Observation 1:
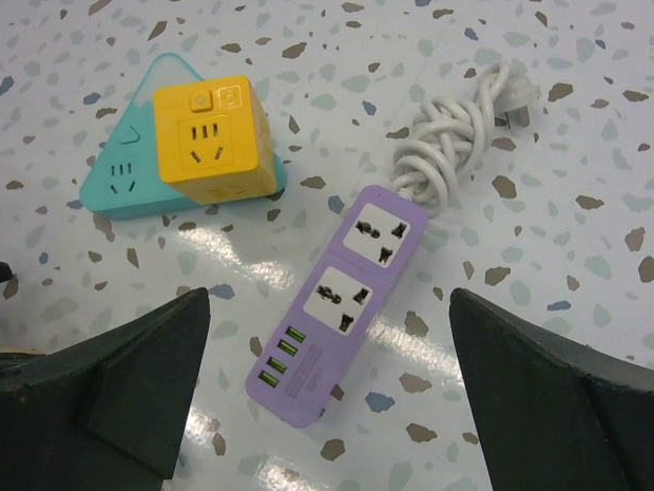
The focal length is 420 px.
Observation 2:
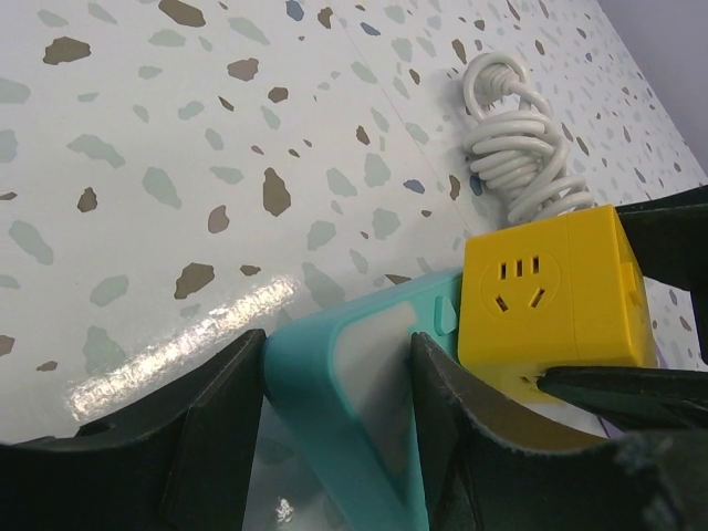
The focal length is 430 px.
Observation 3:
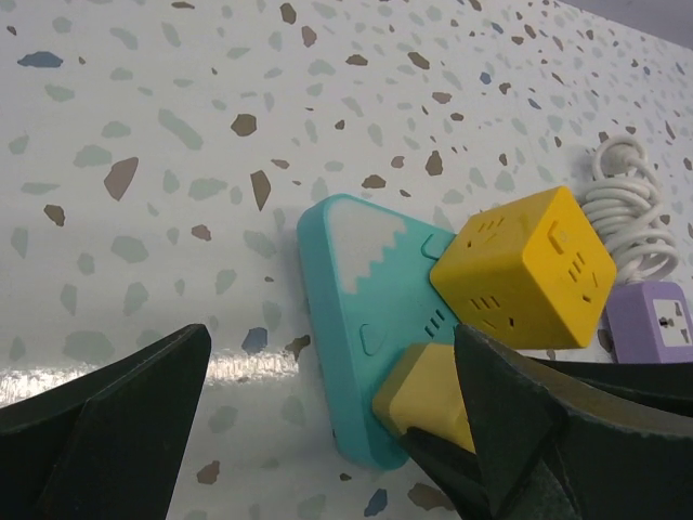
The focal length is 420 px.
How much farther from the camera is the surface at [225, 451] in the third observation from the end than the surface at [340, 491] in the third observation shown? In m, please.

0.059 m

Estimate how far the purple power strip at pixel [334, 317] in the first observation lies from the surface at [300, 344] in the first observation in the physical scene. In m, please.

0.027 m

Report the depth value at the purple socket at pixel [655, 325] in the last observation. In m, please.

0.292 m

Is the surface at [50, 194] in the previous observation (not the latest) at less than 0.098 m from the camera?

No

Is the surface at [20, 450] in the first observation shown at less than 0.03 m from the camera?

No

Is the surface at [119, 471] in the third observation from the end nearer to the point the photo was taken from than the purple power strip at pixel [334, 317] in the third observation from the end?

Yes

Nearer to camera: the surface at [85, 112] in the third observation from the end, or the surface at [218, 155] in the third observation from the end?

The surface at [218, 155] in the third observation from the end

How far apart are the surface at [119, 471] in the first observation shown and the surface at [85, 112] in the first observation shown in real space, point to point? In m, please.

0.366 m

